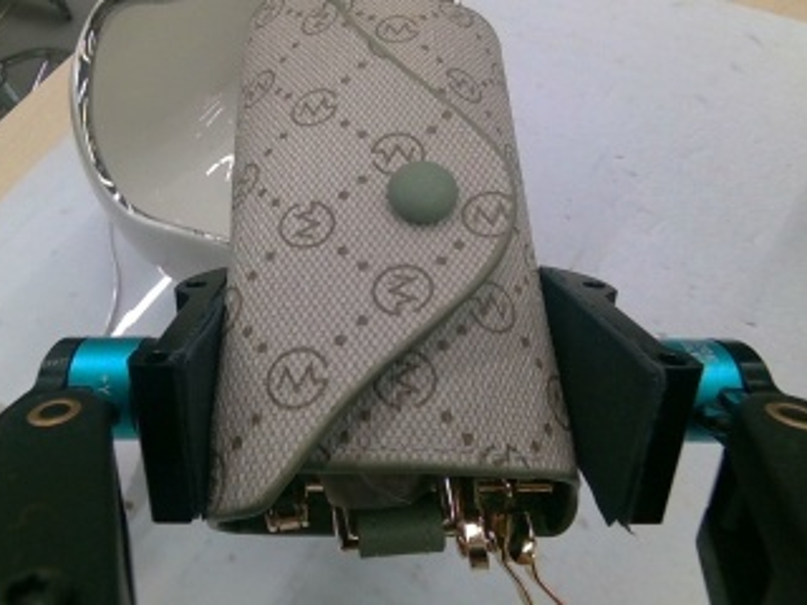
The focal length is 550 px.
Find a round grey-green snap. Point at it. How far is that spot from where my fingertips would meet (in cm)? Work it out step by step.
Where the fingertips would meet: pixel (387, 338), depth ≈ 11.4 cm
Round grey-green snap: pixel (424, 190), depth ≈ 8.9 cm
Ahead = object depth - fingertip depth = 8.9 - 11.4 = -2.5 cm
Right of the fingertips ≈ 0.4 cm
Down from the fingertips ≈ -2.6 cm
Total distance = √(ahead² + right² + down²) = √((-2.5)² + 0.4² + (-2.6)²) = 3.6 cm
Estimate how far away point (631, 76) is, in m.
0.266
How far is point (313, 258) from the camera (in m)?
0.089
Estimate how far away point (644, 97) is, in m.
0.261
